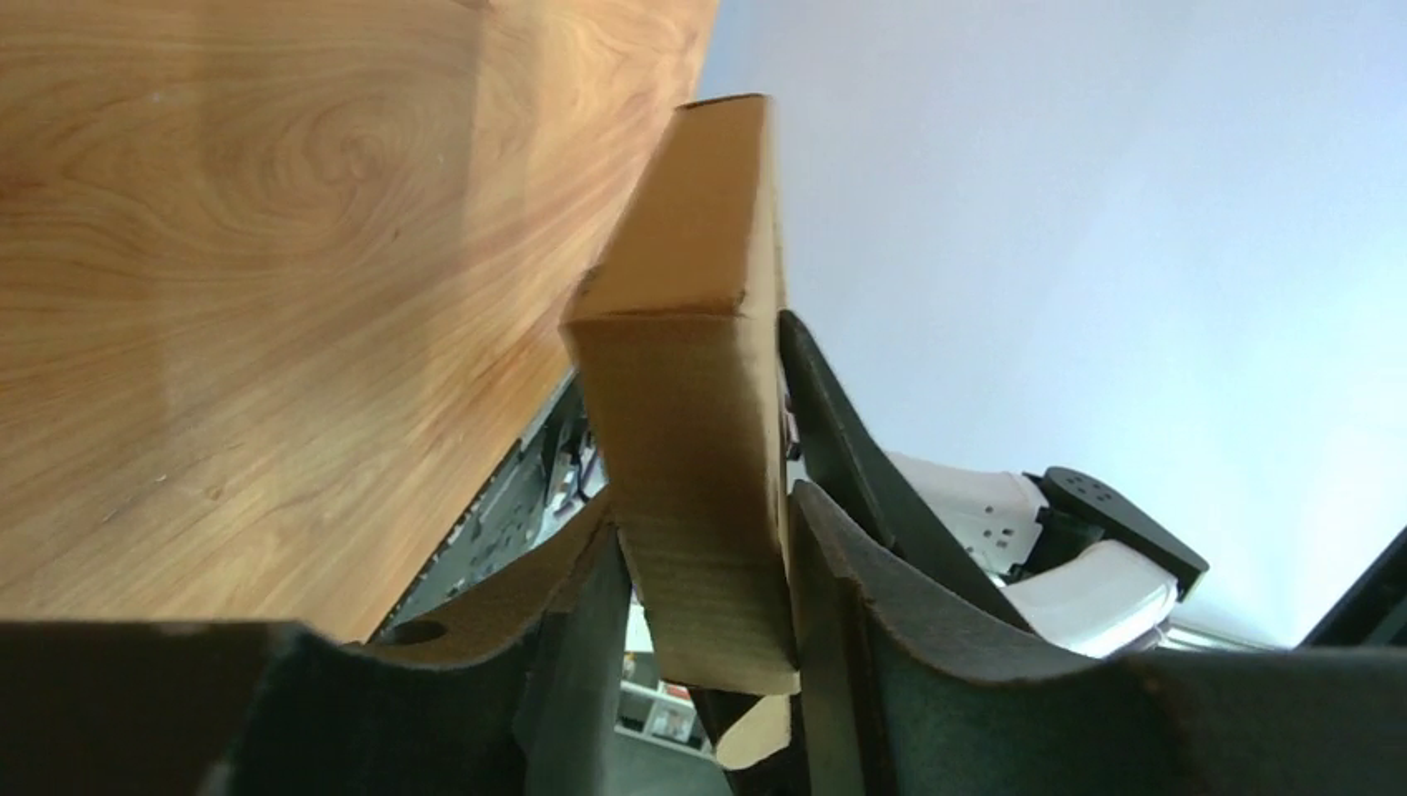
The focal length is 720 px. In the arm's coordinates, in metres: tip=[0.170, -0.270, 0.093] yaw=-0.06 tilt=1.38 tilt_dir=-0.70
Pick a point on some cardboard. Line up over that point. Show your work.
Cardboard: at (671, 314)
Where the gripper would land: (285, 376)
Offset right in the picture ~ 0.025 m
Offset up in the picture ~ 0.059 m
Picture right, in the arm's axes = (cos(yaw), sin(yaw)) = (cos(-0.06), sin(-0.06)) = (0.998, -0.060)
Picture up, in the arm's axes = (-sin(yaw), cos(yaw)) = (0.060, 0.998)
Move = offset right * picture right + offset up * picture up = 0.025 * (0.998, -0.060) + 0.059 * (0.060, 0.998) = (0.028, 0.057) m
Goal = tip + move = (0.170, -0.270) + (0.028, 0.057) = (0.198, -0.213) m
Distance to move = sqrt(0.028**2 + 0.057**2) = 0.064 m
Lined up to begin with (within 0.02 m)? 0.064 >= 0.02, so no
